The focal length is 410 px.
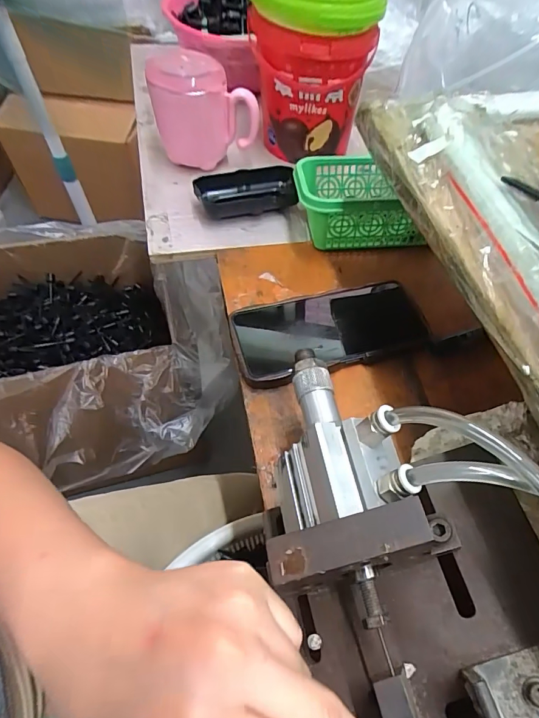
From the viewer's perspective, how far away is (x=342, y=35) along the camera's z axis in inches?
16.97

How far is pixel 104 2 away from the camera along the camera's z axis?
1.487 m

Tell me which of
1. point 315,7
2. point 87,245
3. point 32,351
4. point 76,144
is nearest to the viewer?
point 315,7

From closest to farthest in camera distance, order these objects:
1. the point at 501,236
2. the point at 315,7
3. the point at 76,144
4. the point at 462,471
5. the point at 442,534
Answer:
the point at 462,471, the point at 442,534, the point at 501,236, the point at 315,7, the point at 76,144

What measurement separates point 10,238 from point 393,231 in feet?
2.493

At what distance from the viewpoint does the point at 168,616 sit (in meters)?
0.141

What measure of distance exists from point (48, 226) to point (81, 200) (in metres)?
0.278

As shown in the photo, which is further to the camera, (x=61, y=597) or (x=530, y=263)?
(x=530, y=263)

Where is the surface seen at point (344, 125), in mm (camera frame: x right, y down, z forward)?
(93, -266, 505)

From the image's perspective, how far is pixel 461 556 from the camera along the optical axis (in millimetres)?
202

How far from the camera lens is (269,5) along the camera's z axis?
0.441m

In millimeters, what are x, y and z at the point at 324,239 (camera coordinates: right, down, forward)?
(58, -115, 421)

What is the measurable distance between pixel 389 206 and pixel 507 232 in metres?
0.189

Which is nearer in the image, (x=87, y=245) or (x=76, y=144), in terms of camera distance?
(x=87, y=245)

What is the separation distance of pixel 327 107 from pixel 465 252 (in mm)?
341

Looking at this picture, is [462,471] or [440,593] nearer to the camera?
[462,471]

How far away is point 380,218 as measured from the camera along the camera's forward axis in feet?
1.320

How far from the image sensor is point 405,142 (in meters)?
0.291

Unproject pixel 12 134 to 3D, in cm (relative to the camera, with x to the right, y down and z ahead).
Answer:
(-77.3, -67.1, 146.7)

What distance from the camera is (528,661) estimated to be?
6.42 inches

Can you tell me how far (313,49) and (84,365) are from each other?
0.508 m

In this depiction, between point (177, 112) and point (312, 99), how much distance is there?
0.143 metres

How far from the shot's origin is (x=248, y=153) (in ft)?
1.728
